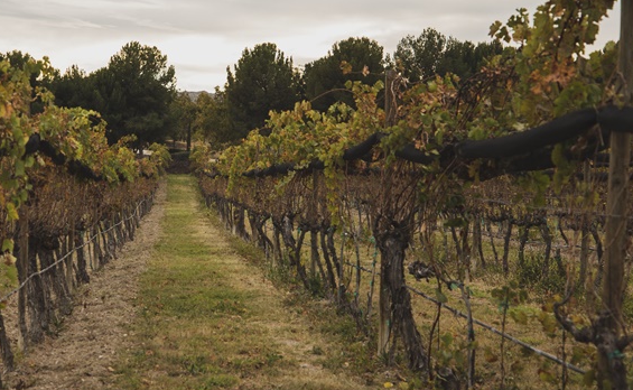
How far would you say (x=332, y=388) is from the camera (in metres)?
8.99

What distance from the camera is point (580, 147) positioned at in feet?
16.7

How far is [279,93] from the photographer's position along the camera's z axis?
56.3 meters

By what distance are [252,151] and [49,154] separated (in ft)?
35.2

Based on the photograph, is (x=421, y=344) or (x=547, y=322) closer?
(x=547, y=322)

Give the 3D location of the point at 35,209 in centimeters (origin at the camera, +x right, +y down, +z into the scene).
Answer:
(-395, 22, 1149)

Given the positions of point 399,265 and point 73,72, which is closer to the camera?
point 399,265

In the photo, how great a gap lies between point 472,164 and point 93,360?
5.46m

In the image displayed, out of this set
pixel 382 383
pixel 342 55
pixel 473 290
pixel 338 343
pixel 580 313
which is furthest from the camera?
pixel 342 55

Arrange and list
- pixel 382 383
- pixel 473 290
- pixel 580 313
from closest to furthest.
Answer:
1. pixel 580 313
2. pixel 382 383
3. pixel 473 290

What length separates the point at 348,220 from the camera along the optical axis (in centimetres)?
1347

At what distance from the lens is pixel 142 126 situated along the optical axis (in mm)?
55387

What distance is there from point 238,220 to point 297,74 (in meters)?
31.7

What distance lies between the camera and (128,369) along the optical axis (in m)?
9.50

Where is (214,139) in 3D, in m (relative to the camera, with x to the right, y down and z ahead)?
(-7.28, -3.94, 59.62)

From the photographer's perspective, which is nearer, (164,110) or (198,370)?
(198,370)

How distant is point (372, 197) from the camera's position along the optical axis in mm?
9929

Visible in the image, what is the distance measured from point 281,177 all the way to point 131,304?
360 centimetres

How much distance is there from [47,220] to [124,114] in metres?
44.2

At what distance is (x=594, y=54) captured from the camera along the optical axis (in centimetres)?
542

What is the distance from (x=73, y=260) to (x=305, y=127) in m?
6.57

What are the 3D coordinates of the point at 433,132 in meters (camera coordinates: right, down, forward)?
(0.99, -0.55, 7.48)

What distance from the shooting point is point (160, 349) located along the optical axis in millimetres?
10539
